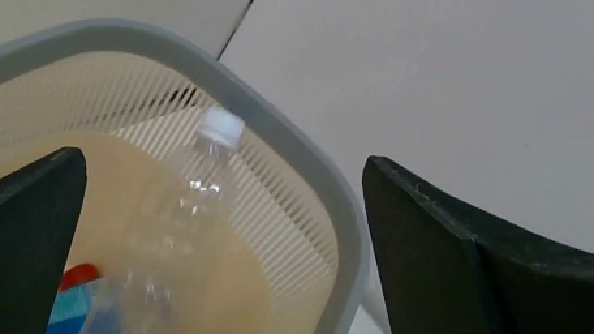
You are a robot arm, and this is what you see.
**Question:** When packing items in order from the camera's right side to its left side, would the gripper be packed before the bottle at [180, 221]?
**Answer:** Yes.

**Question:** Working up from the photo's lower edge, would the bottle at [180, 221] be met later than the small white cap at [220, 125]?
**Answer:** No.

**Question:** Say the bottle at [180, 221] is blown leftward. Does it drift toward the edge or the middle of the image?
**Answer:** The edge.

